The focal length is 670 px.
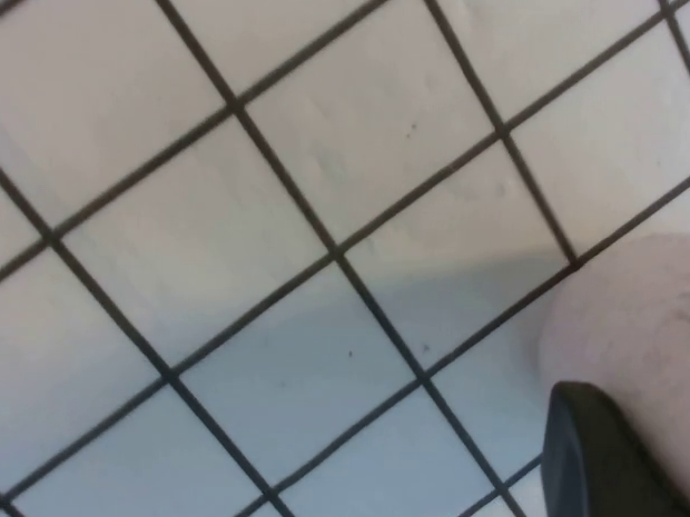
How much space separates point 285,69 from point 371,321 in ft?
0.247

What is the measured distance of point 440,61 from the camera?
0.189m

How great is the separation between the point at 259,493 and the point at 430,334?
69mm

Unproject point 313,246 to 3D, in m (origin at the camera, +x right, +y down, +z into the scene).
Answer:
(-0.009, -0.003, 0.191)

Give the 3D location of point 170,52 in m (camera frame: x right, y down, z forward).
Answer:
(-0.044, -0.052, 0.173)

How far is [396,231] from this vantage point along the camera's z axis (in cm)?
19.6

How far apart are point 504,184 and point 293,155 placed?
6.3cm

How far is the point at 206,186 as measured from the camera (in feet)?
0.596

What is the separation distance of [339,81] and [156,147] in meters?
0.052

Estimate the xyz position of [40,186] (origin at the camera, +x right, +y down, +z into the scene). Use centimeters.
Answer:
(-7.7, -1.8, 17.3)

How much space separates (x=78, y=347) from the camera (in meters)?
0.183

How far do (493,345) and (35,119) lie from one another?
14.2 centimetres

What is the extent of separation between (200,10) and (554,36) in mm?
98

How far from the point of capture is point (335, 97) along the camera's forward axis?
0.605ft

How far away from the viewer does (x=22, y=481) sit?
18.6 cm

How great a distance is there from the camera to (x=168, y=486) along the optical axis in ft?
0.641

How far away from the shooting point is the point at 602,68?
7.85 inches

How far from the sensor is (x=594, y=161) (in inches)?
8.07
